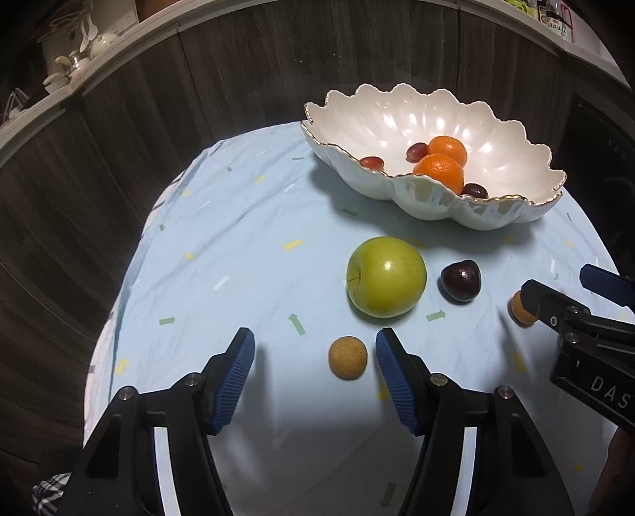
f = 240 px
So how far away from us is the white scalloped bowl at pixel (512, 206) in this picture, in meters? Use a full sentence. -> The white scalloped bowl at pixel (512, 206) appears at a camera distance of 0.11 meters.
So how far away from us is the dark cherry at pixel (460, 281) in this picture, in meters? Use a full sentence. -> The dark cherry at pixel (460, 281) appears at a camera distance of 0.14 meters.
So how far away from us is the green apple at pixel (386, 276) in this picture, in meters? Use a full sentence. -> The green apple at pixel (386, 276) appears at a camera distance of 0.12 meters.
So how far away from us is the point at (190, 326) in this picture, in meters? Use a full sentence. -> The point at (190, 326) appears at a camera distance of 0.16 meters.
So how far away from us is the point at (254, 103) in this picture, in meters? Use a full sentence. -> The point at (254, 103) appears at a camera distance of 0.44 meters.
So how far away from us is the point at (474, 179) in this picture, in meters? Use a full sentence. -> The point at (474, 179) appears at a camera distance of 0.22 meters.
